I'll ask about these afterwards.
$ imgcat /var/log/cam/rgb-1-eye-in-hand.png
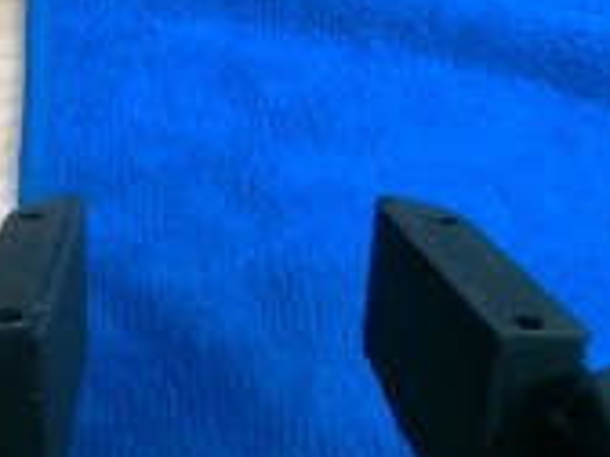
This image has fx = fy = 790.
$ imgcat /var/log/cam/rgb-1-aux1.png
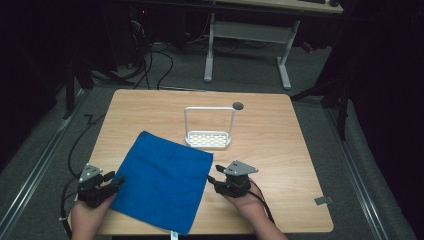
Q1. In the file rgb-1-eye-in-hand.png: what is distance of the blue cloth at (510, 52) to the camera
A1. The estimated depth of the blue cloth at (510, 52) from the camera is 20.2 cm.

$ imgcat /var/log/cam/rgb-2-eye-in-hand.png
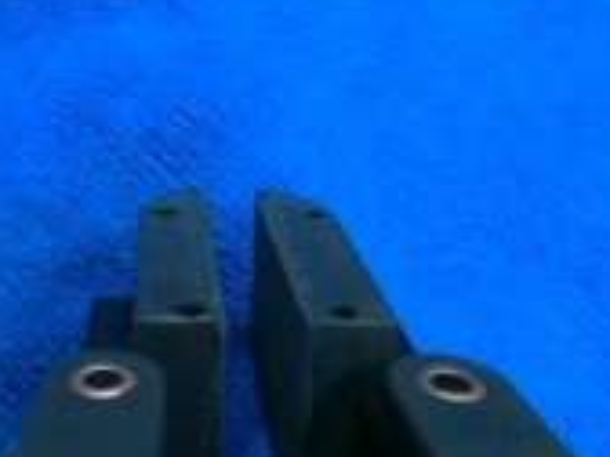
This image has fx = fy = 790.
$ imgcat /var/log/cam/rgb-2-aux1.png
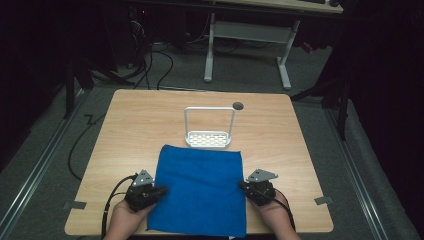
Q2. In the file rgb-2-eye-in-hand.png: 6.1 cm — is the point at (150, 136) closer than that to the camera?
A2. no

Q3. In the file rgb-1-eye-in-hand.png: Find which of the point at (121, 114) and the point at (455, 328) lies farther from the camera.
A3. Looking at the point at (121, 114) and the point at (455, 328), the one further back is the point at (121, 114).

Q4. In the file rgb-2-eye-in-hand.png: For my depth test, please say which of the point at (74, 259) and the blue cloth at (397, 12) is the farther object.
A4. In terms of distance to the camera, between the point at (74, 259) and the blue cloth at (397, 12) the larger belongs to the blue cloth at (397, 12).

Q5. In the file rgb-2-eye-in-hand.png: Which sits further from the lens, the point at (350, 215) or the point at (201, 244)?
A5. Seen from the camera, of the point at (201, 244) and the point at (350, 215) the further one is the point at (350, 215).

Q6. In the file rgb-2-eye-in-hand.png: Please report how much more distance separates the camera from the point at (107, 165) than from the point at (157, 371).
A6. With the point at (157, 371) set to zero depth, the point at (107, 165) sits at 5.3 cm.

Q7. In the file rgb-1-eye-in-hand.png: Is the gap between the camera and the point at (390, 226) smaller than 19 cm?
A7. yes

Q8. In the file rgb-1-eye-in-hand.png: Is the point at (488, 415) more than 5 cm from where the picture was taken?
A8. yes

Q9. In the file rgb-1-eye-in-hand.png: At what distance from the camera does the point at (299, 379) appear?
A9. The z-distance from the camera to the point at (299, 379) is 13.9 cm.

